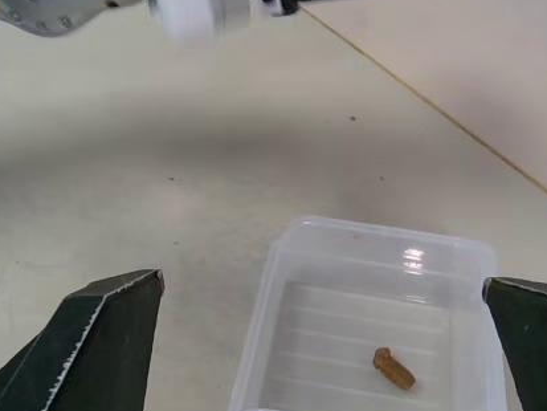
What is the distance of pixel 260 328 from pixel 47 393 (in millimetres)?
184

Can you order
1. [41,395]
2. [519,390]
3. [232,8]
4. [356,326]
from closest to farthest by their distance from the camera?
[41,395], [519,390], [232,8], [356,326]

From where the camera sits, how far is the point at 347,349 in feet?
0.788

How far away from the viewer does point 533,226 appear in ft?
0.962

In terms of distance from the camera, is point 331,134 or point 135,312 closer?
point 135,312

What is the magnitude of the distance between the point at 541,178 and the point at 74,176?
28.2 cm

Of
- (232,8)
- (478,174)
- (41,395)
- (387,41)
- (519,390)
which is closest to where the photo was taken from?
(41,395)

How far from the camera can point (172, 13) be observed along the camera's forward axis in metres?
0.177

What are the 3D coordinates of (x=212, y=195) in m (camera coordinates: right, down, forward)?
(-0.035, -0.005, 0.304)

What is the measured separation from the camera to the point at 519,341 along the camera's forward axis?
8.8cm

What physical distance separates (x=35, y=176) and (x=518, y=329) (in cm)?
29.0

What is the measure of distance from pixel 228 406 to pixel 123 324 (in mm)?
151

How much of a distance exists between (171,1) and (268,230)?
141 mm

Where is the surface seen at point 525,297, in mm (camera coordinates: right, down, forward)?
(43, 16, 87)

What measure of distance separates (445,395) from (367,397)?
0.115 ft

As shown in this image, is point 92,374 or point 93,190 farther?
point 93,190

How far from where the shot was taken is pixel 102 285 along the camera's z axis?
8.6 cm

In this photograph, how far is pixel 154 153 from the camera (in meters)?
0.327

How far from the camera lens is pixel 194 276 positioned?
0.266m

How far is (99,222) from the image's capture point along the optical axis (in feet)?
0.949

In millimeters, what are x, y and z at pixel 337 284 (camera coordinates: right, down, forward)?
(32, 40, 263)

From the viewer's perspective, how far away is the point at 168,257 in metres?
0.274

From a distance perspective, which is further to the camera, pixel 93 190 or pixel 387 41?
pixel 387 41
